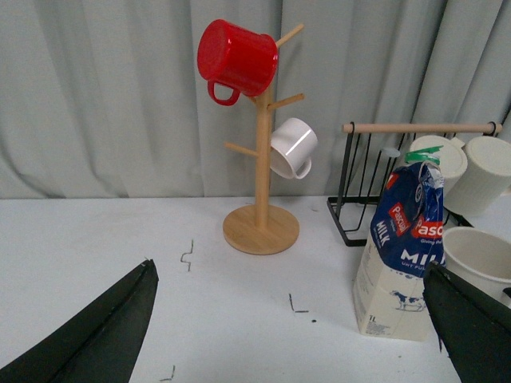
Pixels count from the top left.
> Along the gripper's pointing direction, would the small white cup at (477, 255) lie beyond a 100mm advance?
yes
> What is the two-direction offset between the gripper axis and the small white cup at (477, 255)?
right by 274mm, down by 196mm
